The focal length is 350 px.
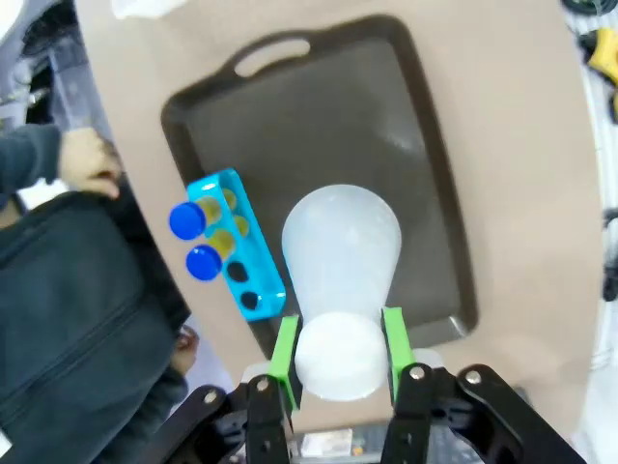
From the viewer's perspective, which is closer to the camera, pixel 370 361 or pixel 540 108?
pixel 370 361

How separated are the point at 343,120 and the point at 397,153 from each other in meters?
0.07

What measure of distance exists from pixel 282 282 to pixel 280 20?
313 millimetres

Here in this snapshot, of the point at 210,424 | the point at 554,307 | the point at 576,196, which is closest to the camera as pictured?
the point at 210,424

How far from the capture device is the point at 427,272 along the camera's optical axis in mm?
412

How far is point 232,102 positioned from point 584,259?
1.647ft

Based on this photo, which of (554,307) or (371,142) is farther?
(554,307)

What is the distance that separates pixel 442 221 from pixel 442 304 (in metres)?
0.11

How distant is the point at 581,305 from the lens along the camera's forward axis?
0.41 m

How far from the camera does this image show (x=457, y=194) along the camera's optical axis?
0.35m

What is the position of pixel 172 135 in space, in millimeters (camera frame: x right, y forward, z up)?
(-159, 367, 115)

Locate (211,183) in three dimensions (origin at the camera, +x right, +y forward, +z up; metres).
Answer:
(-0.104, 0.353, 0.056)

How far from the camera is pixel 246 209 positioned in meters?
0.39

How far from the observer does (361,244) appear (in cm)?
18.6

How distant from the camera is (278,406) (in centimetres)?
9.8

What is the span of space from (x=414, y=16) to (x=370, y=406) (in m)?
0.54

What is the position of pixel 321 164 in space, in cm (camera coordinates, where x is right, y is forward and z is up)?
(1.0, 38.2, 8.0)

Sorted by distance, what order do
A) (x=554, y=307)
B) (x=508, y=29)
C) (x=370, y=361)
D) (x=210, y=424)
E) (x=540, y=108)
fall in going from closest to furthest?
(x=210, y=424)
(x=370, y=361)
(x=508, y=29)
(x=540, y=108)
(x=554, y=307)

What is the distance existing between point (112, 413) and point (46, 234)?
253 millimetres

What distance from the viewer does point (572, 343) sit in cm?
42.9

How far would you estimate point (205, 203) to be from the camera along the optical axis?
0.34 m

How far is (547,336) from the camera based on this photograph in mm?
430
